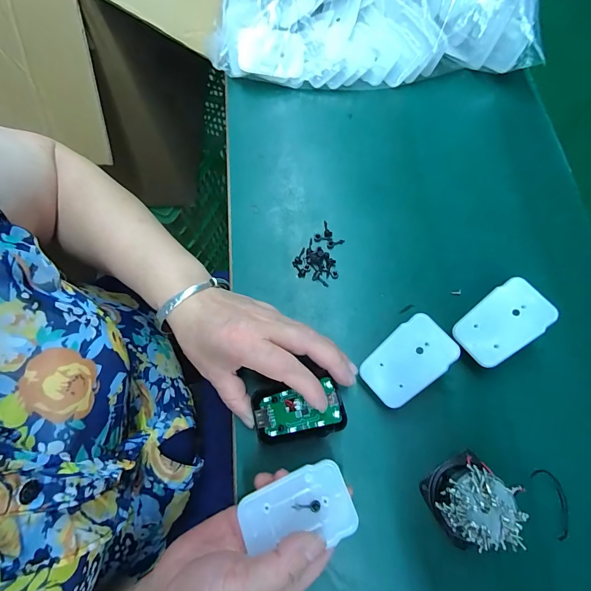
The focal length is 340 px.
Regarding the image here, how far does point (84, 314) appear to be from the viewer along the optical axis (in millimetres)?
234

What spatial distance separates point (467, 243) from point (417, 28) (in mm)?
247

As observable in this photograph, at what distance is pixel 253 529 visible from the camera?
0.21m

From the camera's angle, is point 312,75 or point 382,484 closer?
point 382,484

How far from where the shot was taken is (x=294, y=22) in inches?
14.73

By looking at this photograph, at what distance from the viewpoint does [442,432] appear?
276mm

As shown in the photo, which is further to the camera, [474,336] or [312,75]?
[312,75]

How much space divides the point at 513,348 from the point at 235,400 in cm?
21.9

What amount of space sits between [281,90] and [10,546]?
17.36 inches

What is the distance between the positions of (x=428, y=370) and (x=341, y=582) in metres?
0.16

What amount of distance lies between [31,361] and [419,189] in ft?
1.15

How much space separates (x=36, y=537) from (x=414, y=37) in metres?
0.52

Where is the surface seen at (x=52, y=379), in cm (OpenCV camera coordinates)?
(-14.0, 4.9, 19.9)

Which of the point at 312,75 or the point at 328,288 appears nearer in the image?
the point at 328,288

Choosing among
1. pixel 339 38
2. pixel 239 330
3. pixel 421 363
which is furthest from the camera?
pixel 339 38

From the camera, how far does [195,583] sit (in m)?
0.19

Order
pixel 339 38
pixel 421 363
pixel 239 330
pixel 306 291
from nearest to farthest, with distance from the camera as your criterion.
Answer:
pixel 239 330 < pixel 421 363 < pixel 306 291 < pixel 339 38

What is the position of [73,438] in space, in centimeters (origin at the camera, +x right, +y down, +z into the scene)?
(-12.7, 8.2, 19.7)

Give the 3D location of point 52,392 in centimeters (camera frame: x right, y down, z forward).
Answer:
(-13.9, 5.6, 19.7)

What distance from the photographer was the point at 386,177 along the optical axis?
36.0 cm

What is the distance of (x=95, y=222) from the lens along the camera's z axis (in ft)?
0.92

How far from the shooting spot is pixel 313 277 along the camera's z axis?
1.058 feet

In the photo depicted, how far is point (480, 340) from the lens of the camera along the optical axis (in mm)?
275
